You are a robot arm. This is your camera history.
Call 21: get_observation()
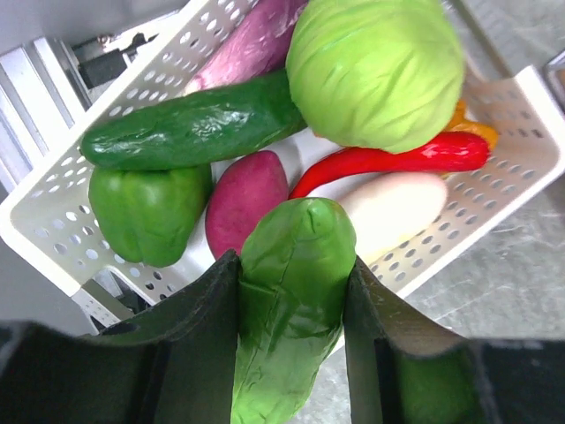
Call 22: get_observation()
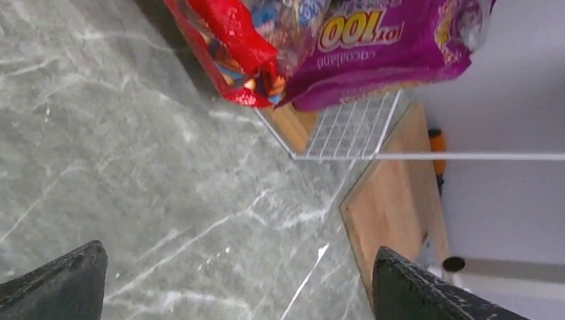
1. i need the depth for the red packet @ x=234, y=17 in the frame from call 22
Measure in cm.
22.4 cm.
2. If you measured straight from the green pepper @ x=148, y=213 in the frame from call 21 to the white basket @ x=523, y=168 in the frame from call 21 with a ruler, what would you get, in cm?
24.3 cm.
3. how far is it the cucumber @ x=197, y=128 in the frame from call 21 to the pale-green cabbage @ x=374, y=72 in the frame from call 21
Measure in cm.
11.1 cm.
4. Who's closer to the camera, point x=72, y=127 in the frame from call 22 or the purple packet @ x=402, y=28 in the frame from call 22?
Point x=72, y=127 in the frame from call 22.
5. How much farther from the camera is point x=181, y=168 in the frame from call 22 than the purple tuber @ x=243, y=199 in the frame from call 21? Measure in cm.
4.0 cm.
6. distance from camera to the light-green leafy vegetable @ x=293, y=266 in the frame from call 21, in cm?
11.4 cm.
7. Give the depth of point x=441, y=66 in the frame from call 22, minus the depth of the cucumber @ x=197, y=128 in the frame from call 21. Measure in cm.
5.6 cm.
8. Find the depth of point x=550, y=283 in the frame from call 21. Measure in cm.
32.1 cm.
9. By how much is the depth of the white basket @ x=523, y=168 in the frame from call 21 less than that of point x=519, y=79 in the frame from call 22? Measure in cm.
32.9 cm.
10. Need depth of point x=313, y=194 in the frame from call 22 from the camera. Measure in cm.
43.2 cm.
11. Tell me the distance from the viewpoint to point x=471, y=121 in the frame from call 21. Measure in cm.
26.3 cm.
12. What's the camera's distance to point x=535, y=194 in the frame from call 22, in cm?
62.6 cm.
